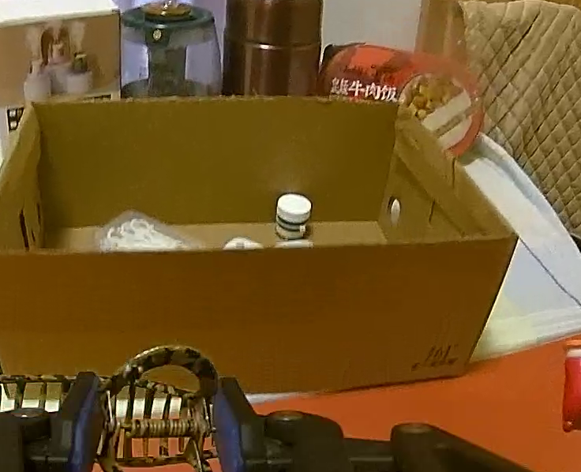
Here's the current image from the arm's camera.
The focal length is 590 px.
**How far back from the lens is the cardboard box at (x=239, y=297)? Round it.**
13 inches

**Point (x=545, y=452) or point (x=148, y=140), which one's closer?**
Point (x=545, y=452)

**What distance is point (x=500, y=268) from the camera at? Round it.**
15 inches

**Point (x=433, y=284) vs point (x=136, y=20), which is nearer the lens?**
Point (x=433, y=284)

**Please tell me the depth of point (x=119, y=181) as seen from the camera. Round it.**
20 inches

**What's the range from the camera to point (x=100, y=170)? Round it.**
19 inches

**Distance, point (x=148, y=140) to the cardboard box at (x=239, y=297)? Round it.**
8 inches

